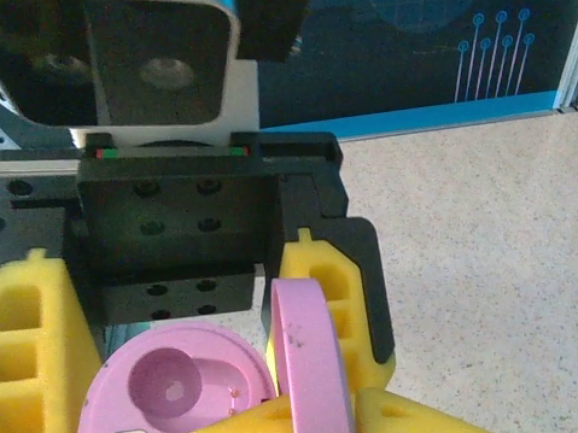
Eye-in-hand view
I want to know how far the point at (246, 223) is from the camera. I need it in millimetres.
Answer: ~143mm
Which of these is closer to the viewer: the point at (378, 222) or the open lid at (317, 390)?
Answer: the open lid at (317, 390)
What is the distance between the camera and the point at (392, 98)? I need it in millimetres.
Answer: ~780mm
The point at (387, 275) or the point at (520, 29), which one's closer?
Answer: the point at (387, 275)
